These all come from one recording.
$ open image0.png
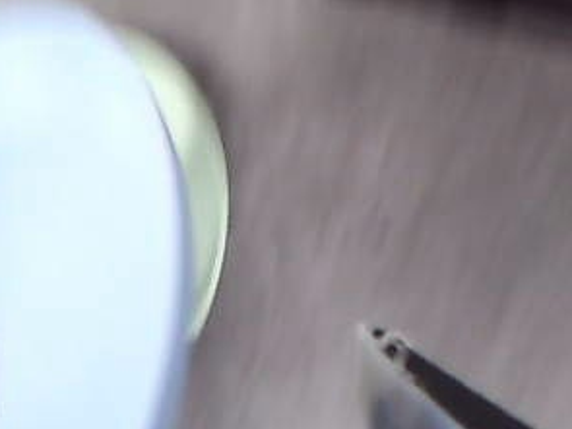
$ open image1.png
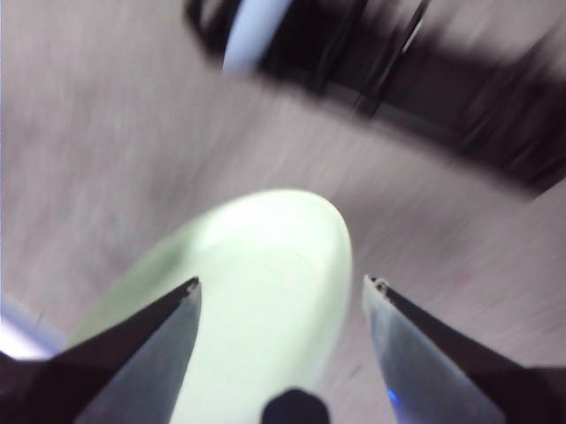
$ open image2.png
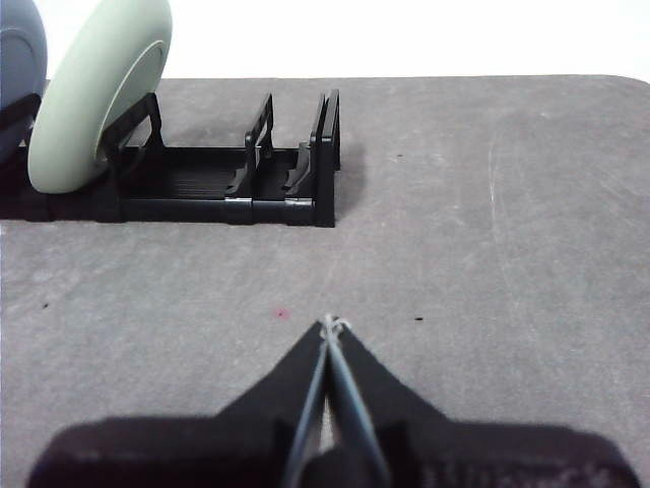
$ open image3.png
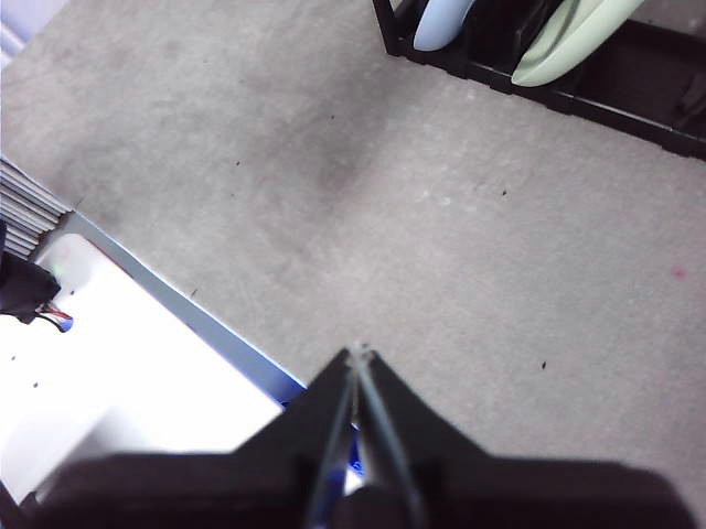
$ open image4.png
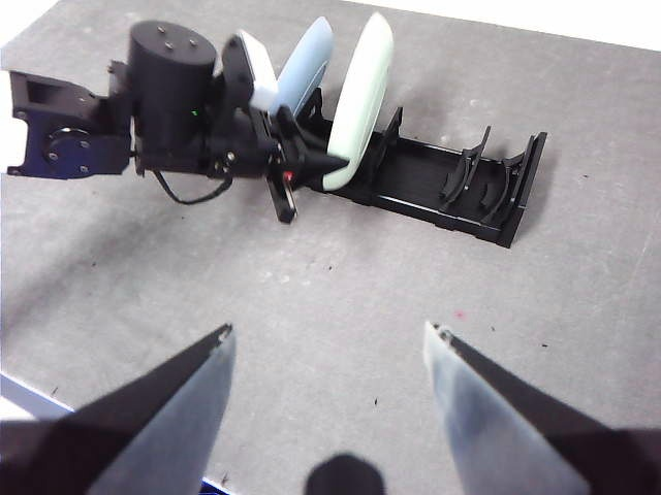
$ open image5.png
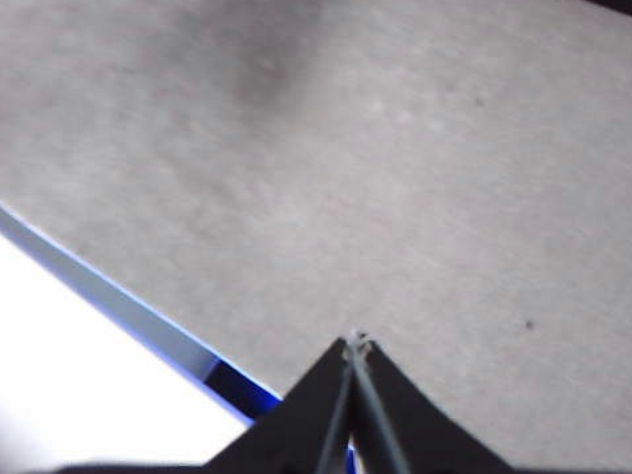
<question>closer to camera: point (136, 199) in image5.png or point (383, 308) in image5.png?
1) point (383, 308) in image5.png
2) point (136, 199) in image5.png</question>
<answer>1)</answer>
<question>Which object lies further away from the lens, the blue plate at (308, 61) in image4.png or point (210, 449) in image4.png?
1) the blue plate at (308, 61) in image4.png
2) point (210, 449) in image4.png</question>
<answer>1)</answer>
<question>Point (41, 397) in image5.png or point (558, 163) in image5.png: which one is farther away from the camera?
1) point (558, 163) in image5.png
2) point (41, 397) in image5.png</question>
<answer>2)</answer>
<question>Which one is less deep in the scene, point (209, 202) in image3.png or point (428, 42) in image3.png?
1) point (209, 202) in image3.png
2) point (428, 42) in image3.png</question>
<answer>2)</answer>
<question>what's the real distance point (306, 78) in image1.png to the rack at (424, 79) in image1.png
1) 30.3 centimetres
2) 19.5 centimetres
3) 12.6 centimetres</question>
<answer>3)</answer>
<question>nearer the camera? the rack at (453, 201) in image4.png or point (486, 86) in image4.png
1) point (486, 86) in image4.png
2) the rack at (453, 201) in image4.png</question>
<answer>2)</answer>
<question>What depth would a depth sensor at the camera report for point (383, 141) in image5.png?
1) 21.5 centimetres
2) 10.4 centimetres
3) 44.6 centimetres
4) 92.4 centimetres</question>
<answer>3)</answer>
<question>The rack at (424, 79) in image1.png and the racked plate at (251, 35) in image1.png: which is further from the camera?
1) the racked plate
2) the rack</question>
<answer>2)</answer>
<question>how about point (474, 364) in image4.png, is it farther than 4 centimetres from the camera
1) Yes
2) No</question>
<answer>1)</answer>
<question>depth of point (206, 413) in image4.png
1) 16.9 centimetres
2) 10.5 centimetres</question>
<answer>2)</answer>
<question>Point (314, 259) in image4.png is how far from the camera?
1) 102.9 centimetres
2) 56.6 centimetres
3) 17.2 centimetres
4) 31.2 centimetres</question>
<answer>2)</answer>
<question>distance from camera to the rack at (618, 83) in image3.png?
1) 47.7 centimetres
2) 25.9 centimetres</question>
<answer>1)</answer>
